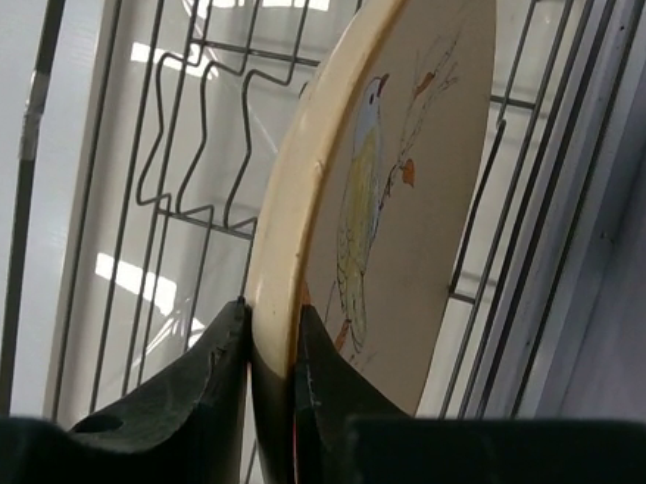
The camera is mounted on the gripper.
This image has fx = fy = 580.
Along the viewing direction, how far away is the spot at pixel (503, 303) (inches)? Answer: 13.5 in or so.
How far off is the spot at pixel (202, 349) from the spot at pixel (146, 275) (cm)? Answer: That's roughly 32.4 cm.
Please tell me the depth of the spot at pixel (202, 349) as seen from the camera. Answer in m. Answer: Depth: 0.107 m.
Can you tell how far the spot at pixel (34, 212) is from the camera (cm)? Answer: About 46.3 cm from the camera.
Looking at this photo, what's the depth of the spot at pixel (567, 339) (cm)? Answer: Depth: 35.1 cm.
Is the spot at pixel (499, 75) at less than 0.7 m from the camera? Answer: Yes
